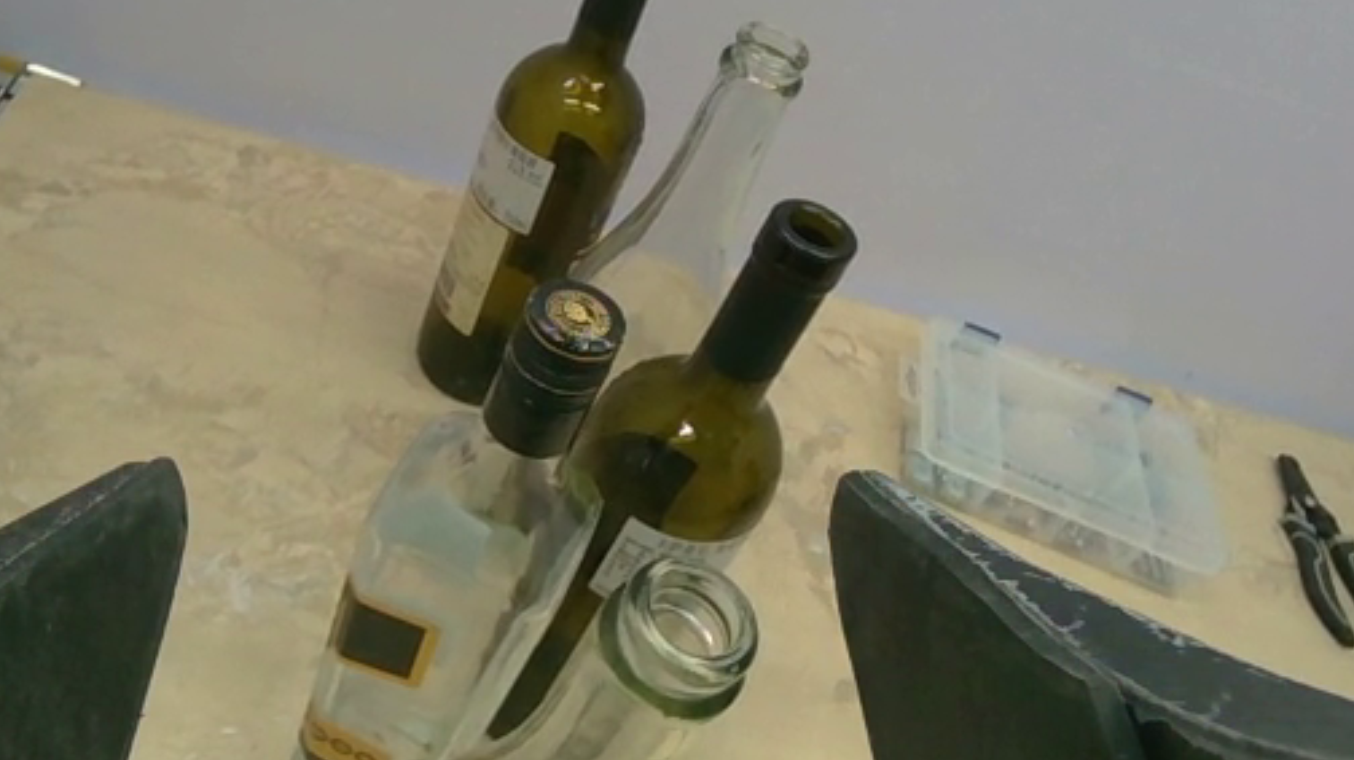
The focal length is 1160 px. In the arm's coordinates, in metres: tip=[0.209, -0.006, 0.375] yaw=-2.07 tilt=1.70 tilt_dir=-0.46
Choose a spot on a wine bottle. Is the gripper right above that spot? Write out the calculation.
Wine bottle: at (568, 111)
Spot straight below the gripper: below the image
Error right in the image: about 0.063 m
Error up in the image: about 0.378 m
Image right, in the arm's axes = (cos(yaw), sin(yaw)) = (cos(-2.07), sin(-2.07)) = (-0.479, -0.878)
Image up, in the arm's axes = (-sin(yaw), cos(yaw)) = (0.878, -0.479)
Move = error right * image right + error up * image up = 0.063 * (-0.479, -0.878) + 0.378 * (0.878, -0.479) = (0.302, -0.236) m
New position = tip + move = (0.209, -0.006) + (0.302, -0.236) = (0.511, -0.242) m
Length of the move = sqrt(0.302^2 + (-0.236)^2) = 0.383 m
Lined up (within 0.02 m)? 0.383 >= 0.02, so no
